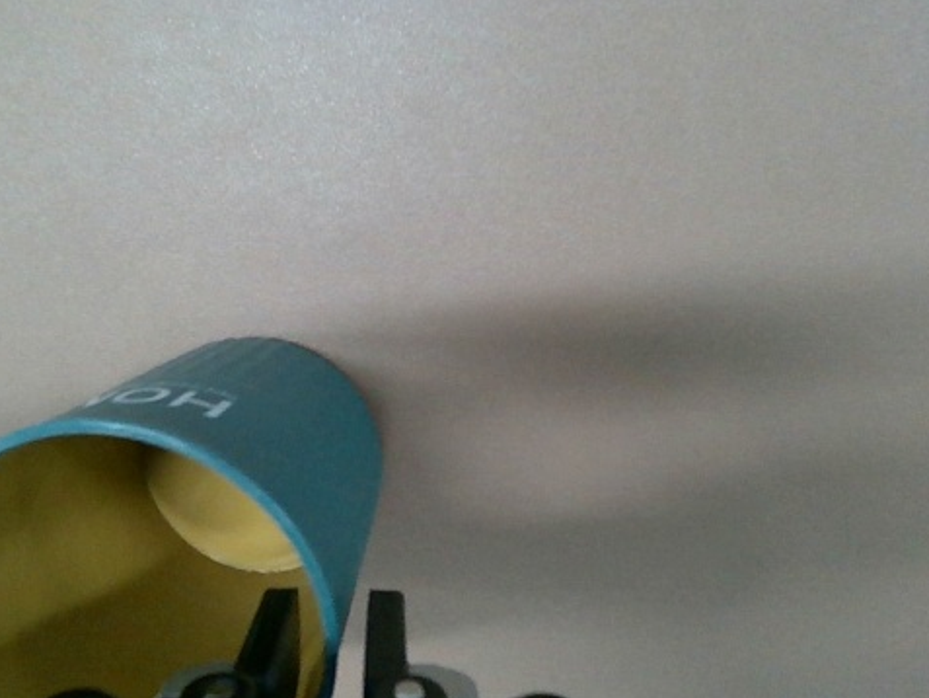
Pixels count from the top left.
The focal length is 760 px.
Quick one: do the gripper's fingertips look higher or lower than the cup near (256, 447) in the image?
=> lower
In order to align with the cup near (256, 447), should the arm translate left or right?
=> left
